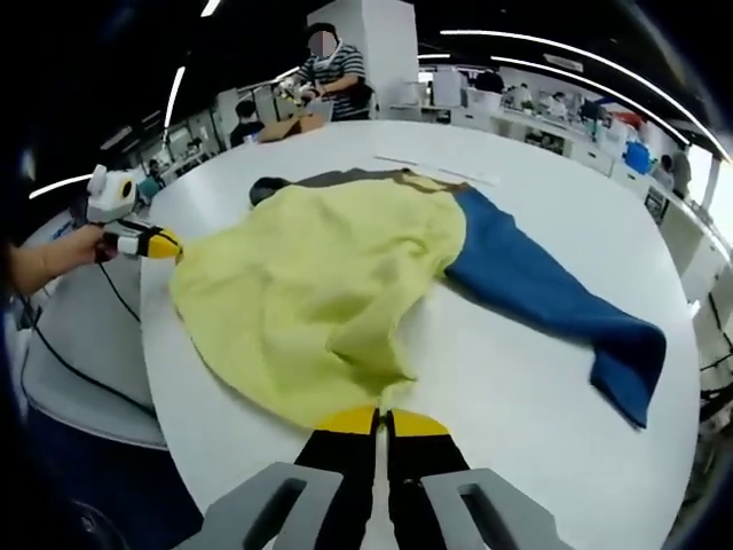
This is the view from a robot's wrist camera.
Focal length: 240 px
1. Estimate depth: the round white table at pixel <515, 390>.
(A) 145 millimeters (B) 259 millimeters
(A) 145 millimeters
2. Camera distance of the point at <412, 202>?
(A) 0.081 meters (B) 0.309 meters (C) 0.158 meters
(B) 0.309 meters
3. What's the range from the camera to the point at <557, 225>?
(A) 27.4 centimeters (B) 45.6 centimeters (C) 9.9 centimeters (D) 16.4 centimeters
(A) 27.4 centimeters
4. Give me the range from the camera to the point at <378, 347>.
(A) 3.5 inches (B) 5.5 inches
(B) 5.5 inches
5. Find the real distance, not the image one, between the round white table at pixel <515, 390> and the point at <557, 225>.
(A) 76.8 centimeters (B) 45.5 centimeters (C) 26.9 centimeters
(C) 26.9 centimeters
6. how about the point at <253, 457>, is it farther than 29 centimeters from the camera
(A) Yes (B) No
(B) No
